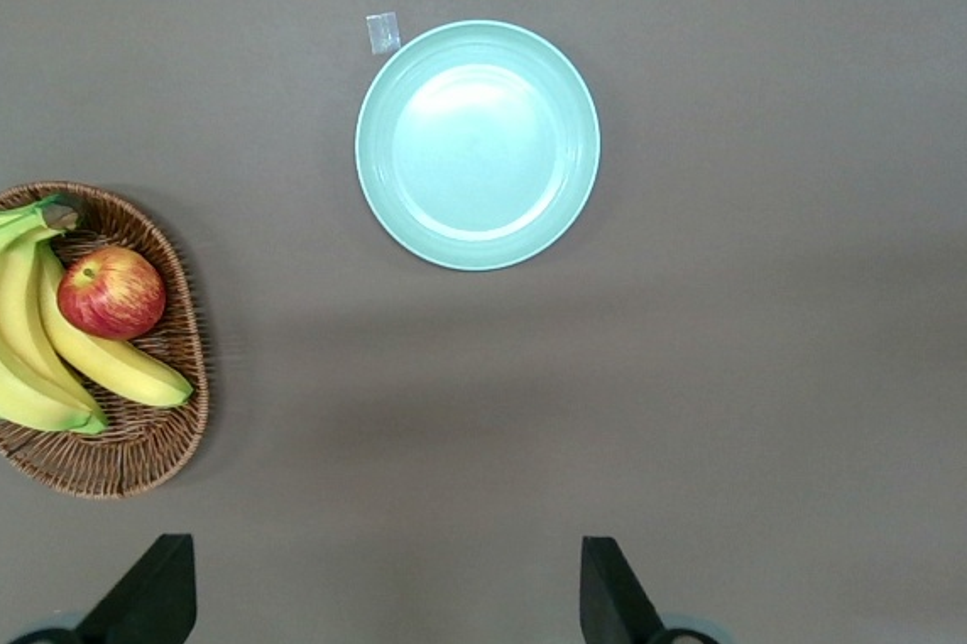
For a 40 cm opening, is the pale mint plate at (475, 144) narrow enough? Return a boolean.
True
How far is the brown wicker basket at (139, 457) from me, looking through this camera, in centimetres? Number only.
59.1
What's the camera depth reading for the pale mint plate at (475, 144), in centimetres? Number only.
54.6
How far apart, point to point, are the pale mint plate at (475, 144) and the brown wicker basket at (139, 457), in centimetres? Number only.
40.8
